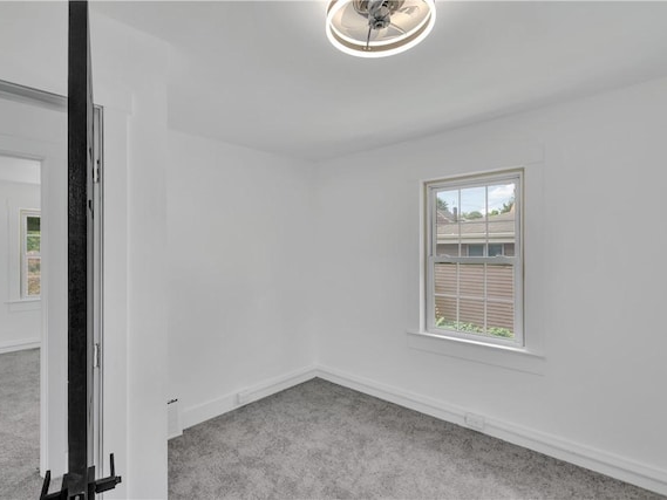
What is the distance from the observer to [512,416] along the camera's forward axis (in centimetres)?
272

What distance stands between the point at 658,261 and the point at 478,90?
4.81 ft

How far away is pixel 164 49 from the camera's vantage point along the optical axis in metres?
1.71

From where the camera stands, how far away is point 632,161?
7.37ft

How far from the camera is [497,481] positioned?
88.6 inches

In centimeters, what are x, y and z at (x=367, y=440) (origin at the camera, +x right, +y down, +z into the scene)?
(25, 144, 270)

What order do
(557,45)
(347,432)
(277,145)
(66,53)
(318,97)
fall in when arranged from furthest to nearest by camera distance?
(277,145) → (347,432) → (318,97) → (557,45) → (66,53)

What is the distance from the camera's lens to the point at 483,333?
298 centimetres

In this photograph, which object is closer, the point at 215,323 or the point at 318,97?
the point at 318,97

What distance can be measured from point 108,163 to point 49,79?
36cm

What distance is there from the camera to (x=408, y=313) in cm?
333

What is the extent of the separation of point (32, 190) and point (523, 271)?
9.85 ft

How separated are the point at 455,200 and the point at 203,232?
2.21m

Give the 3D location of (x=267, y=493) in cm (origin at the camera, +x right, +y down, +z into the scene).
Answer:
(-40, 146, 213)

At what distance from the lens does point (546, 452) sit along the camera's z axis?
2.55m

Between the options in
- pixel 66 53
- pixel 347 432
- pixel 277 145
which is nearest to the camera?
pixel 66 53

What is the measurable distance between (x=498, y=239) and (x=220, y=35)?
2399mm

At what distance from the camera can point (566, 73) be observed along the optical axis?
206 centimetres

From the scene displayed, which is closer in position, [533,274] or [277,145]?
[533,274]

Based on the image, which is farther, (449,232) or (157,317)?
(449,232)

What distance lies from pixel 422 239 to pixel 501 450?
172 cm

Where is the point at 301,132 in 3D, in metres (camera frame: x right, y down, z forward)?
(-0.27, -1.00, 3.03)

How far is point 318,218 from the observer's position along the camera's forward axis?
405cm
